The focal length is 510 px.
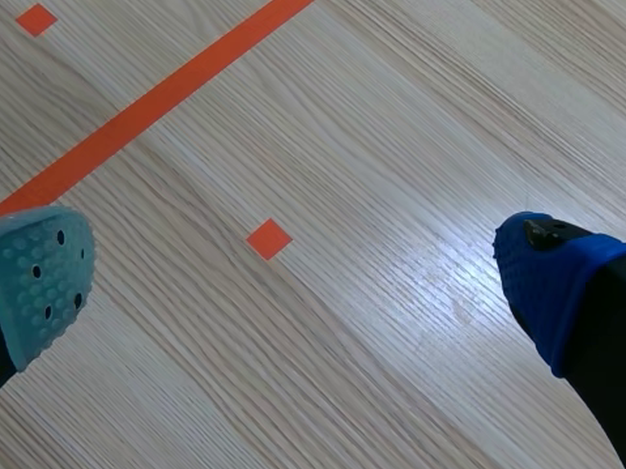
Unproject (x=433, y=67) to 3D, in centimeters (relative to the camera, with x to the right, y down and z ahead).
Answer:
(8.6, -11.9, 35.6)

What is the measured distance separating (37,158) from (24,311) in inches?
10.16

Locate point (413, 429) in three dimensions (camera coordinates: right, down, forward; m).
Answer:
(0.056, 0.107, 0.281)

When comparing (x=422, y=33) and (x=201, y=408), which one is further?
(x=422, y=33)

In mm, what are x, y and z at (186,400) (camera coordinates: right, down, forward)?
(-67, 88, 279)

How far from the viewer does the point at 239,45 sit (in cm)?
35.0

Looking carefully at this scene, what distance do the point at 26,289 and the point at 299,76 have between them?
28.2 centimetres

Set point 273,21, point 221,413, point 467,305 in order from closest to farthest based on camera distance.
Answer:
1. point 221,413
2. point 467,305
3. point 273,21

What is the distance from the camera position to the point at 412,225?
1.044 ft

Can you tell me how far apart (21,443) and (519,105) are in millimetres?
363

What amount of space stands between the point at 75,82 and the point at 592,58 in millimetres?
367

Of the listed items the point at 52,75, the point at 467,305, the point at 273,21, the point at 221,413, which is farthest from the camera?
the point at 273,21

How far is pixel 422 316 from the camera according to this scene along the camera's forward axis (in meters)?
0.301

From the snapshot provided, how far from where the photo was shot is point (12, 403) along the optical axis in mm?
273

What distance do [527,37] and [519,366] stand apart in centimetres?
24.2

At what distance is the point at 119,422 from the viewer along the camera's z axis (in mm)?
274

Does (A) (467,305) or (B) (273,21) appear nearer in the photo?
(A) (467,305)

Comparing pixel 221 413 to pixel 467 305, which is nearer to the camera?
pixel 221 413

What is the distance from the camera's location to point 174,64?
13.46 inches

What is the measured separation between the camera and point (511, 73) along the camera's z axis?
359 mm

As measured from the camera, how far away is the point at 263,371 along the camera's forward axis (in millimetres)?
286

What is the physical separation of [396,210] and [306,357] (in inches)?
4.14

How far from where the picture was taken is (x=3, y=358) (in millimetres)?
89
